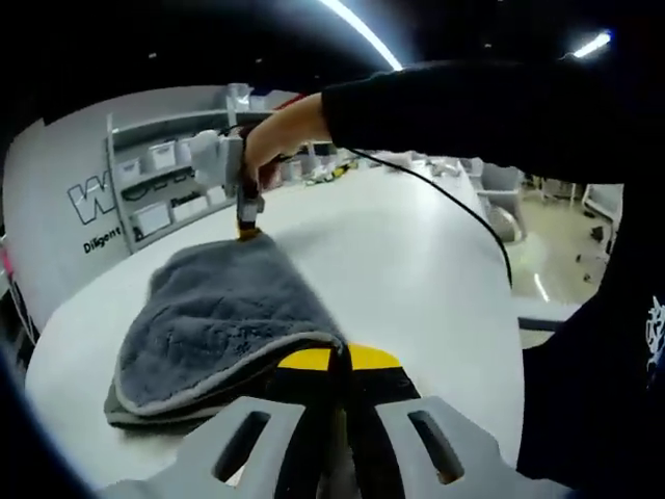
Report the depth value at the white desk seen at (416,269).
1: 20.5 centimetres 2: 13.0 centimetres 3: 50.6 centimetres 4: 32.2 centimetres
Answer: 1
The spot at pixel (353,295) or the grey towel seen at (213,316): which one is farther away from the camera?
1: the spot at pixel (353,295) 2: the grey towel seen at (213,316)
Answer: 1
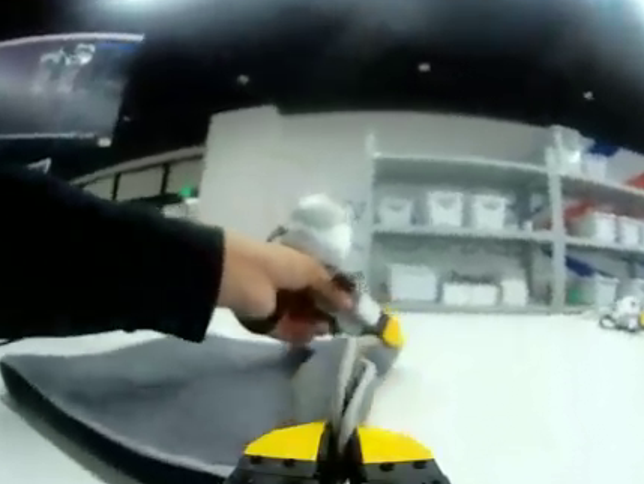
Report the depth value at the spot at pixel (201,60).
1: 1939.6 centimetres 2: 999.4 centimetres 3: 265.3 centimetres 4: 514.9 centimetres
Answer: 3
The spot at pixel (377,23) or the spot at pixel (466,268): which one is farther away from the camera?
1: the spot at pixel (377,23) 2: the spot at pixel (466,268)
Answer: 2
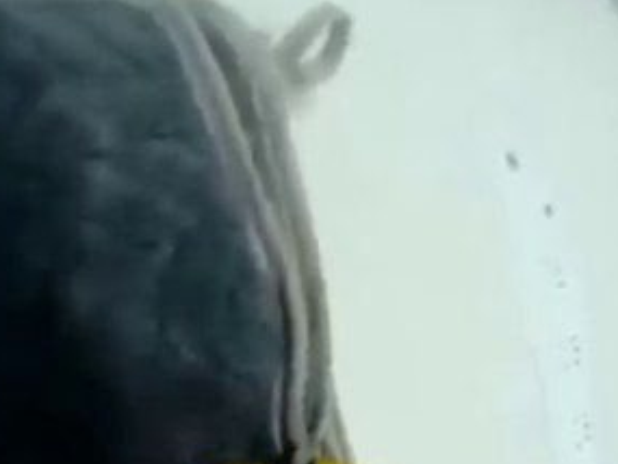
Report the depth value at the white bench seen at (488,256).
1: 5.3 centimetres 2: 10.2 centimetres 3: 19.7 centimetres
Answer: 3
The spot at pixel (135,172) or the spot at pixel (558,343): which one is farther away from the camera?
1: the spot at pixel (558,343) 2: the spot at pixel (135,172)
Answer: 1
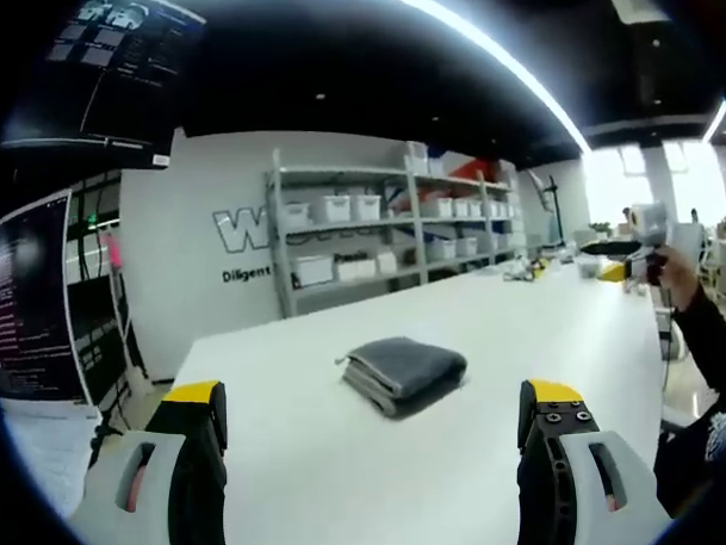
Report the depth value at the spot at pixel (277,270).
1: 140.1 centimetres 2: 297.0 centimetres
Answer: 2
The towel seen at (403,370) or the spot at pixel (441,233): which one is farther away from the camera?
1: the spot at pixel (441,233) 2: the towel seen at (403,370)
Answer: 1
